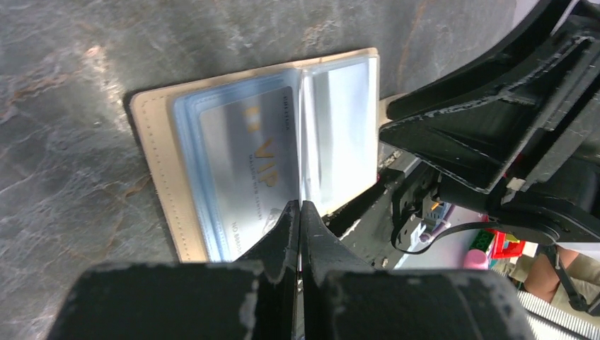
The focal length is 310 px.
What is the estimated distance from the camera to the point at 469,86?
203mm

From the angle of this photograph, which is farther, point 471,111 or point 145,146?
point 471,111

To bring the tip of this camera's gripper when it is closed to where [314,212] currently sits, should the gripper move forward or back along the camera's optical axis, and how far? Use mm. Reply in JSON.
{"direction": "back", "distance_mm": 23}

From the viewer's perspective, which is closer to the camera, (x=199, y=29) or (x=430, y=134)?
(x=199, y=29)

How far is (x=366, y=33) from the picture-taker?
20.4 centimetres

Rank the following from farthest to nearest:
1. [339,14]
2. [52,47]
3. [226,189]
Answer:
[339,14]
[226,189]
[52,47]

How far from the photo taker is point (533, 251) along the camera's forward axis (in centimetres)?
113.6

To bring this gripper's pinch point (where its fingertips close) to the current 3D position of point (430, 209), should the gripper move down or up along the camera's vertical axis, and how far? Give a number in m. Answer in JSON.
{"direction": "down", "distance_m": 0.028}

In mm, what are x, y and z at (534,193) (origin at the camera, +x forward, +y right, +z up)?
(263, 199, -19)

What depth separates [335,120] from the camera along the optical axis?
0.626ft

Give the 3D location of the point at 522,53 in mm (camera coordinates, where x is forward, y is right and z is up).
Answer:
(186, 133, 72)

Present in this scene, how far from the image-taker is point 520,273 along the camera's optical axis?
4.075 feet

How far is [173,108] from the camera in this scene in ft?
0.394

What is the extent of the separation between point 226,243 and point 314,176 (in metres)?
0.067

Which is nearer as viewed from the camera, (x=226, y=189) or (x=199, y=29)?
(x=199, y=29)

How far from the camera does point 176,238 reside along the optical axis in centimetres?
14.0

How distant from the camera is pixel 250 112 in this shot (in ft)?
0.481

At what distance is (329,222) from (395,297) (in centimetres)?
22.2

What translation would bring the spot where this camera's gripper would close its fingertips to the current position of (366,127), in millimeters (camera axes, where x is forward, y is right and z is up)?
(67, 46, 49)

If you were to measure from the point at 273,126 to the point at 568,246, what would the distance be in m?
0.296

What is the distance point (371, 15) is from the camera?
0.664 feet

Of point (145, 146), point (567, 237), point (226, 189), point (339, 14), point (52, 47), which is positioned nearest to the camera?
point (52, 47)

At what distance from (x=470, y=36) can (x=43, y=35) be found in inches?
15.05

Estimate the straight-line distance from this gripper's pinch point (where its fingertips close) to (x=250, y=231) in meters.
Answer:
0.037

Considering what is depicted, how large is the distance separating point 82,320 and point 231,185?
122 mm

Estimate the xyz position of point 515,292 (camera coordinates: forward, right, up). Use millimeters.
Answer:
(33, 23, -13)

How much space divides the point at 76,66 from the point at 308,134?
0.366ft
